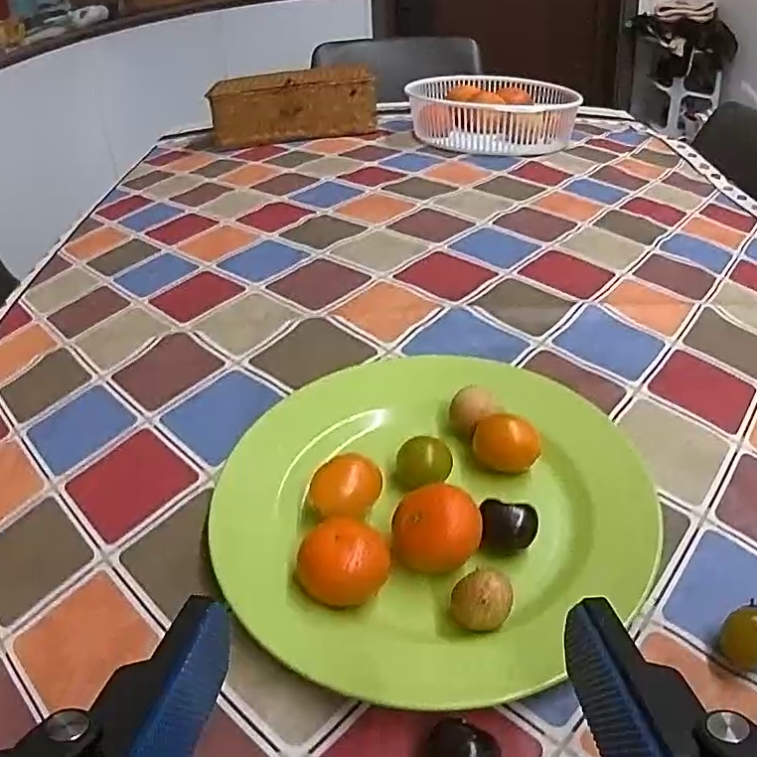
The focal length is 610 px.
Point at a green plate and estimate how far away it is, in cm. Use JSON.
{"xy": [394, 651], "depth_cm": 24.2}
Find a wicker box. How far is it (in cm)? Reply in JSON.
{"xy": [334, 99], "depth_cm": 80.4}
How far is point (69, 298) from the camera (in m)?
0.511
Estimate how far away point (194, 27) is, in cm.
147.1
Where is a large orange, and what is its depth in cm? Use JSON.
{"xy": [433, 521], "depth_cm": 26.0}
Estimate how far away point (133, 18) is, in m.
1.418
